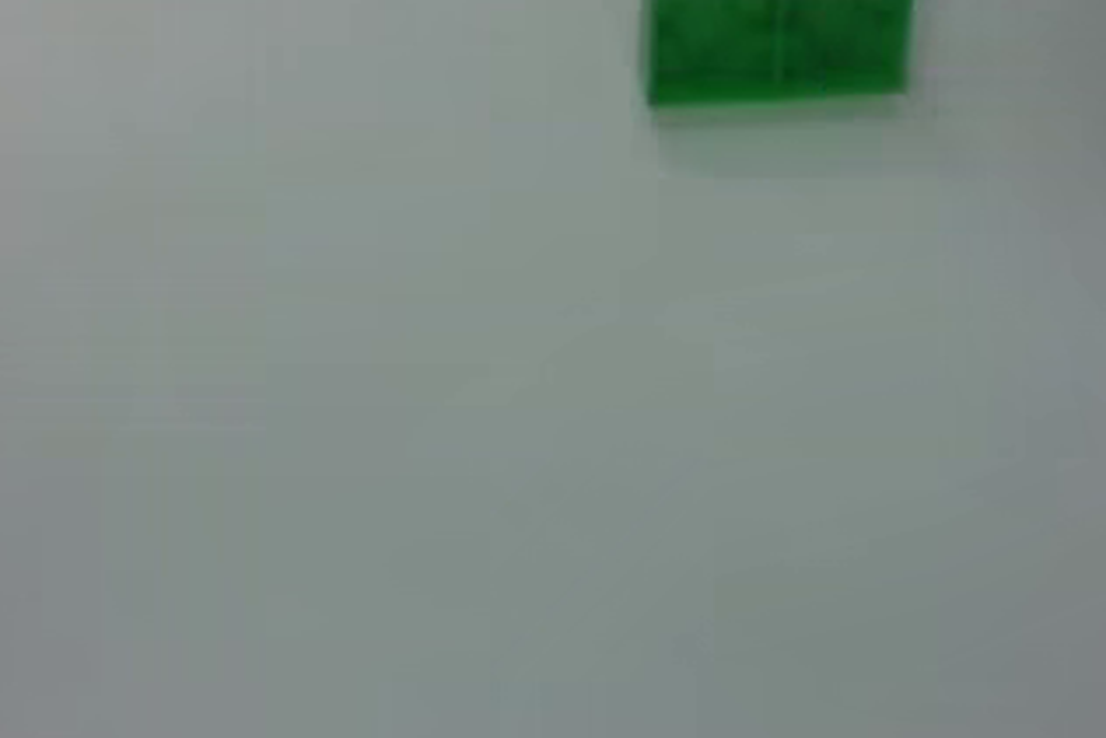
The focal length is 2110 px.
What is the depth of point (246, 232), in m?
0.25
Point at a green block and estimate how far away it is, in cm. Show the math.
Location: (789, 19)
Endpoints: (646, 32), (912, 18)
Size in the image = √((912 - 646)² + (32 - 18)²) = 266 px
Real size ≈ 3.2 cm
Depth = focal length × real size / size in the image = 2110 × 3.2 / 266 = 25.4 cm
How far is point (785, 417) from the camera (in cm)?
24.4
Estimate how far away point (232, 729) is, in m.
0.23
